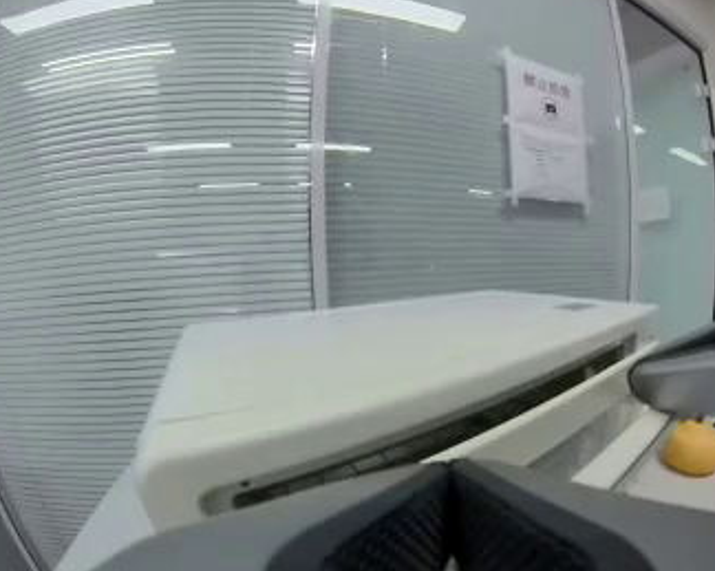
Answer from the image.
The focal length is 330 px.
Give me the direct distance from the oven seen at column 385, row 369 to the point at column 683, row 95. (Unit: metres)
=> About 2.085 m apart.
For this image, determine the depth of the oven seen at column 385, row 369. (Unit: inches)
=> Looks like 5.9 in.
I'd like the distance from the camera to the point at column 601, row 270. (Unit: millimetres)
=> The point at column 601, row 270 sits about 925 mm away.
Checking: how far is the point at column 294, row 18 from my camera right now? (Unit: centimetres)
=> It's roughly 72.4 cm from the lens.
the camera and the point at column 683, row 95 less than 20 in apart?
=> no
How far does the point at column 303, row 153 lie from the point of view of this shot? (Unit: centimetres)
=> 75.7 cm or so.
